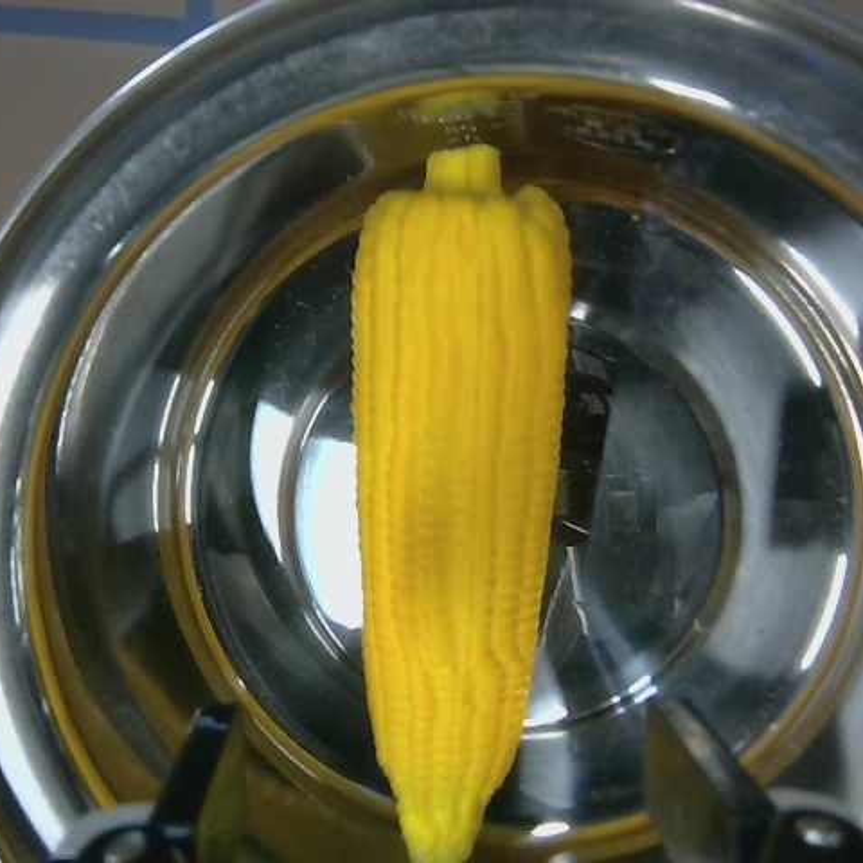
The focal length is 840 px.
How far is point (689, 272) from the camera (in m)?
0.228
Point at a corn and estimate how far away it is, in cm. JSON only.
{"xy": [461, 288], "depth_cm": 17.8}
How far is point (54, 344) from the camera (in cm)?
18.5
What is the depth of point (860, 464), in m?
0.211
